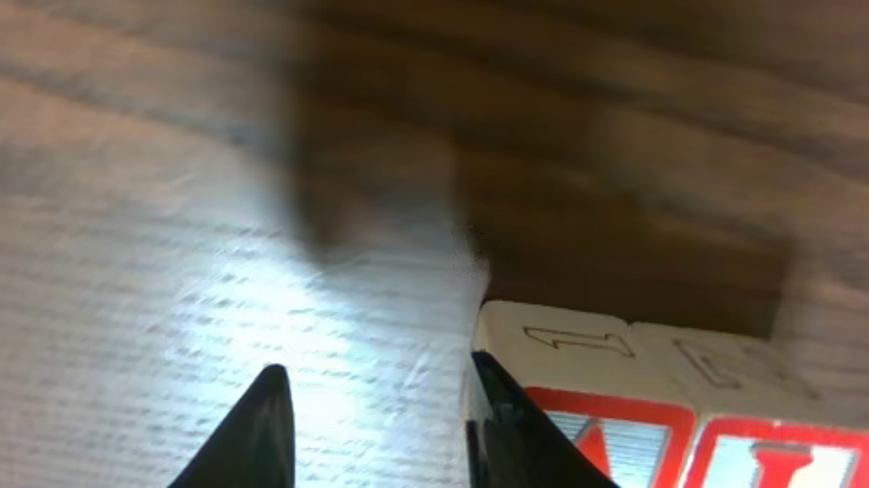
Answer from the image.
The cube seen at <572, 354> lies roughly 3.8 cm from the fingertips.
